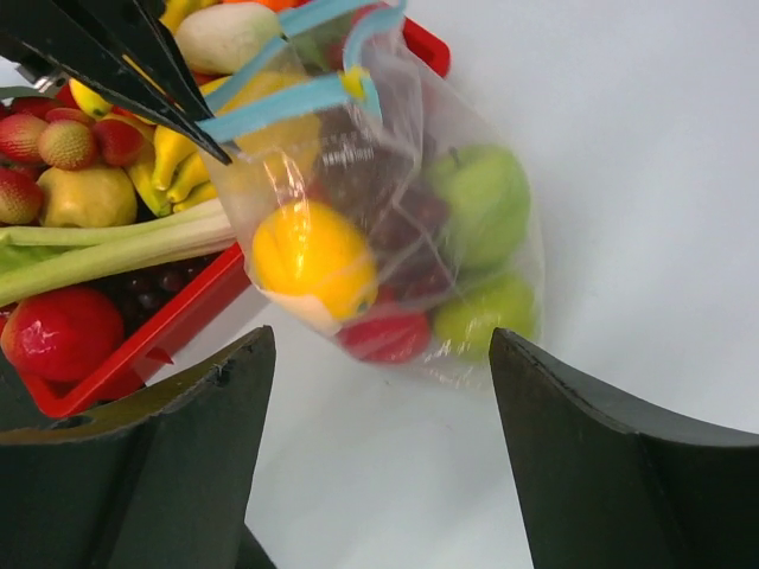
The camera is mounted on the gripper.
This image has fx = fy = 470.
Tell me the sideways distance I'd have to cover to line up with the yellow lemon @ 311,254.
Left 1.5 inches.
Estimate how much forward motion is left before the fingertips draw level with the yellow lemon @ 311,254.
3.6 inches.
